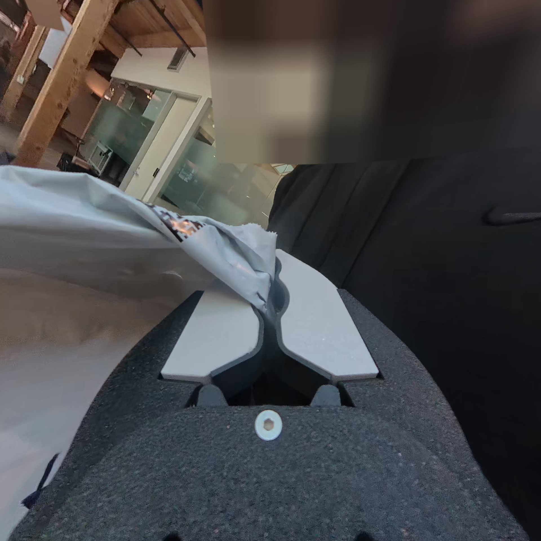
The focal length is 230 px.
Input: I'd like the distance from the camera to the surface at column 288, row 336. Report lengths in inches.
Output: About 2.9 inches
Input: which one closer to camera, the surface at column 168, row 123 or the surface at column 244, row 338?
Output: The surface at column 244, row 338
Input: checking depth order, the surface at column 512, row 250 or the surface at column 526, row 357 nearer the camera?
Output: The surface at column 526, row 357
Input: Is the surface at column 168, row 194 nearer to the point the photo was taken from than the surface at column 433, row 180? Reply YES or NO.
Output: NO
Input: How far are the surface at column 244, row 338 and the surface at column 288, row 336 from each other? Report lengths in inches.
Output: About 0.6 inches
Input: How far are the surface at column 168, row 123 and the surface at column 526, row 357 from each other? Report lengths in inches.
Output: About 190.0 inches
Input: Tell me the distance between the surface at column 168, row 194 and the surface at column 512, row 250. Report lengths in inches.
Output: About 148.6 inches
